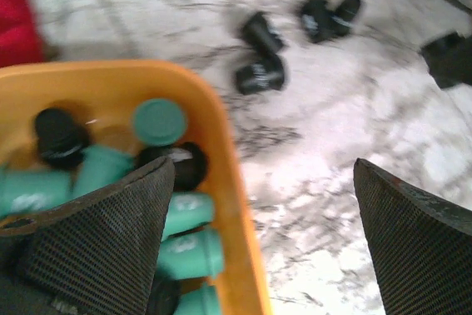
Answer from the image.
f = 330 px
Assuming x increases rightward, does the orange basket @ (x=102, y=92) have a larger x-coordinate than the image's centre pixel?
=> no
Suppose I mirror this picture across its vertical axis. Would the orange basket @ (x=102, y=92) then appear on the right or left?
=> right
